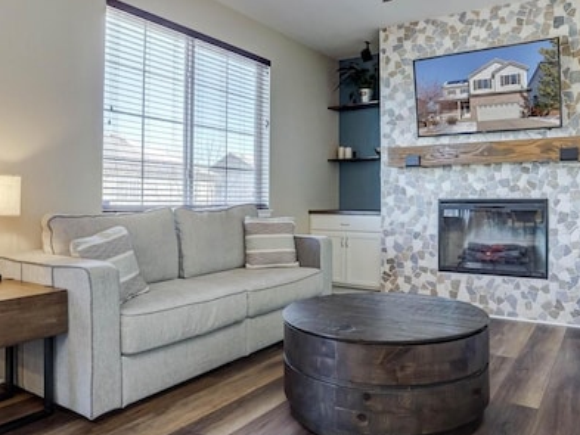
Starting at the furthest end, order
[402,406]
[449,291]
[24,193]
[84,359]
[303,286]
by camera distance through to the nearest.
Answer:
1. [449,291]
2. [303,286]
3. [24,193]
4. [84,359]
5. [402,406]

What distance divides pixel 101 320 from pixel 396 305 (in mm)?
1401

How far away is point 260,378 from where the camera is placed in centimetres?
274

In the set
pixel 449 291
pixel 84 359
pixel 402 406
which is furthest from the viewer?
pixel 449 291

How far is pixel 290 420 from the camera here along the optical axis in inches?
86.3

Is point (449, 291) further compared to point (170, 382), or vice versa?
point (449, 291)

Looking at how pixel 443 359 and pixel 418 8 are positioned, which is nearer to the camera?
pixel 443 359

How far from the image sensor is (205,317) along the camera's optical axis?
2645 mm

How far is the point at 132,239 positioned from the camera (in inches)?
118

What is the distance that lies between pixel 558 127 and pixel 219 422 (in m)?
3.34

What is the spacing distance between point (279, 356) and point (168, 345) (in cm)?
86

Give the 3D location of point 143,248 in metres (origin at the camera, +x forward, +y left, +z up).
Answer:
(3.05, 0.90, -0.19)

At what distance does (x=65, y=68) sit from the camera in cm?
301

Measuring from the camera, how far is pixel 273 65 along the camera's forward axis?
4653mm

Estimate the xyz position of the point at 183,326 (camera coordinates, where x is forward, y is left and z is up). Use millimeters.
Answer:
(2532, 538, -557)

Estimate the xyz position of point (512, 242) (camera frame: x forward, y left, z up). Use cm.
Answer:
(402, -194, -22)

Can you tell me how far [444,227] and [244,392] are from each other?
8.39ft

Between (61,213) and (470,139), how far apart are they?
325 cm

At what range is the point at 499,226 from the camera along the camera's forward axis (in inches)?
160

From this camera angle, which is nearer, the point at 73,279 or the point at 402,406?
the point at 402,406

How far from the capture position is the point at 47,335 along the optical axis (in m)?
2.22

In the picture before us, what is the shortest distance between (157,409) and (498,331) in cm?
253

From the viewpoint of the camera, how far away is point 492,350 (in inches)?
123
